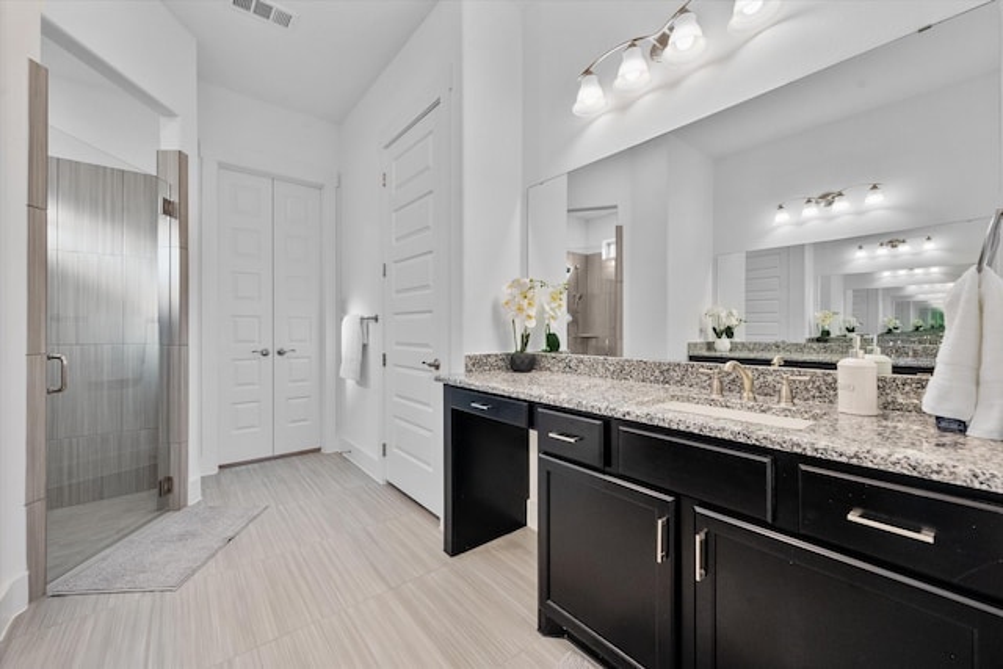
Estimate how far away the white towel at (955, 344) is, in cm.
98.4
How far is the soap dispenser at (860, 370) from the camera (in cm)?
118.8
